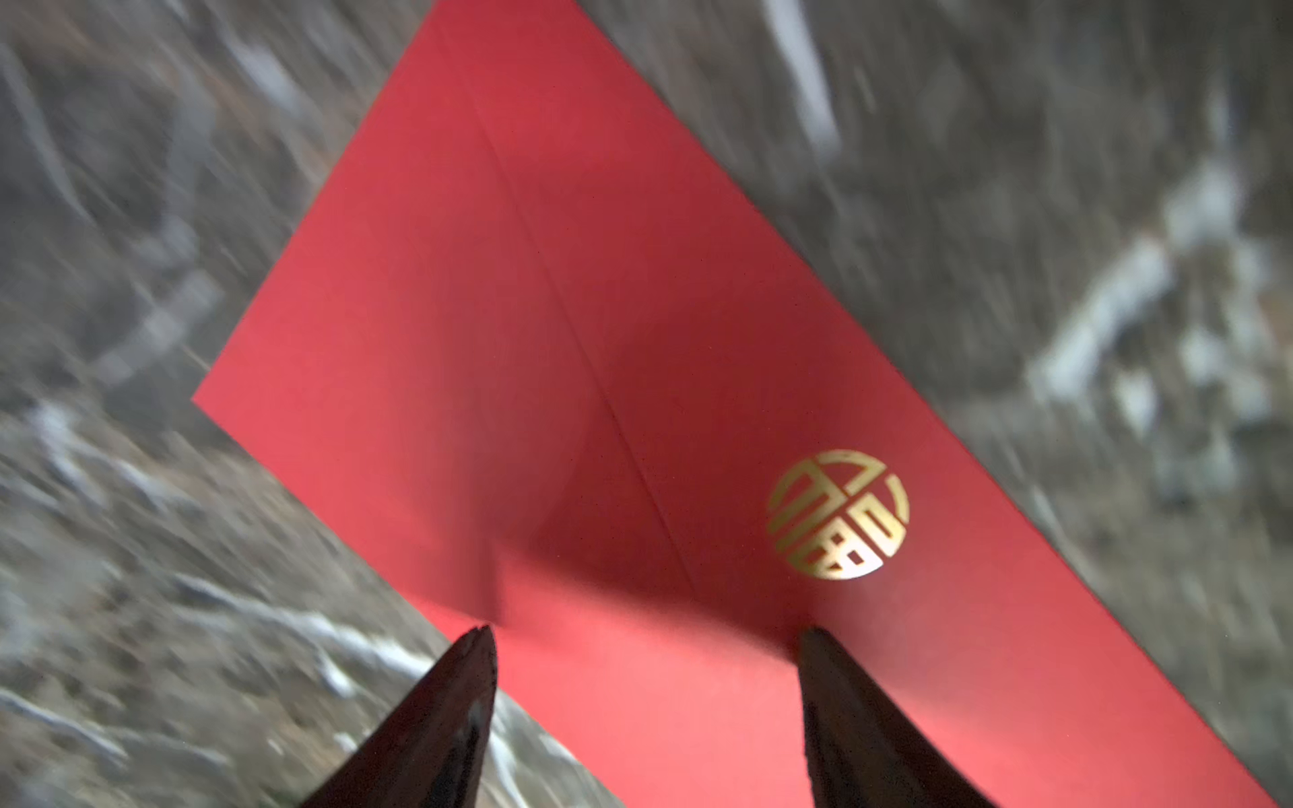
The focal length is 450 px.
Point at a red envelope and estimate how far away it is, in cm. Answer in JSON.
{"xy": [629, 349], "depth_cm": 8.4}
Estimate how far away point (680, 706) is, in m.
0.10
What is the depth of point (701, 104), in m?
0.07
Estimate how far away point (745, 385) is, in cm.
8.3
